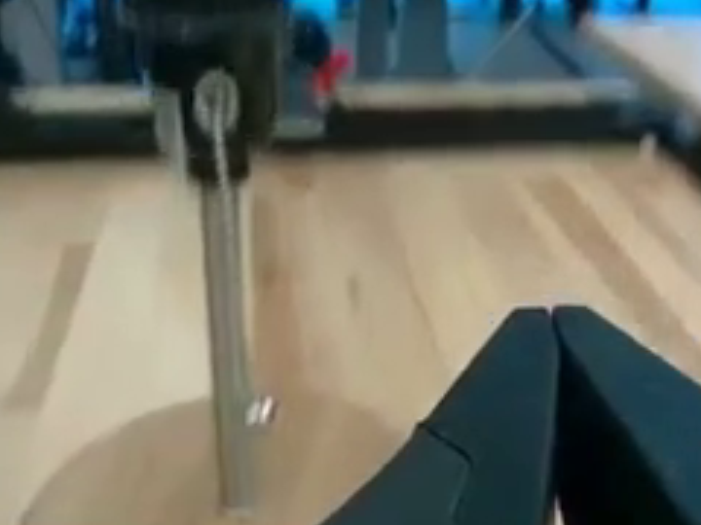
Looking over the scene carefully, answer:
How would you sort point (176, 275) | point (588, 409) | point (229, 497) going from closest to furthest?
1. point (588, 409)
2. point (229, 497)
3. point (176, 275)

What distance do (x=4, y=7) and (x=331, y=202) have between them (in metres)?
2.001

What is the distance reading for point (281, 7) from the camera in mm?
274

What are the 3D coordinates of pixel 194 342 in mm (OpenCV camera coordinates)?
(-77, 40, 510)

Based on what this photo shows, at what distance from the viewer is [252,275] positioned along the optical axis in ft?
1.921

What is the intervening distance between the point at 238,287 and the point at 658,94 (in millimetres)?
787

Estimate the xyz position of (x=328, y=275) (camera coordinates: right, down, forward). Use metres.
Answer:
(-0.011, 0.007, 0.576)

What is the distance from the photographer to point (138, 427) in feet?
1.273

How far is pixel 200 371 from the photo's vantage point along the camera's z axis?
1.587 ft

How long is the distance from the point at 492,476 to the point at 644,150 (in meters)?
0.754

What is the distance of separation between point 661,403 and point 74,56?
2.665m

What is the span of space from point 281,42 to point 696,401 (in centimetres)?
21.6

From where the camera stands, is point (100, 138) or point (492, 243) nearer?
point (492, 243)

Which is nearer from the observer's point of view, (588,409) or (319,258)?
(588,409)

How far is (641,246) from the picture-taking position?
60.6 centimetres

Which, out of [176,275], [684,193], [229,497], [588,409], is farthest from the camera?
[684,193]

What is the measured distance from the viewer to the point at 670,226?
0.636 m

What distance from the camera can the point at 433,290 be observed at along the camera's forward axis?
55.5cm

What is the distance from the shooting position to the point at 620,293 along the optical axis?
0.551 metres

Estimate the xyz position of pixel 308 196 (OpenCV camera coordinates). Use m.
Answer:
(-0.028, -0.047, 0.687)

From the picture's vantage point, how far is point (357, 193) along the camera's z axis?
2.272 ft

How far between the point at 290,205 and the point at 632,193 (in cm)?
25.0

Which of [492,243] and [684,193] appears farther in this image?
[684,193]
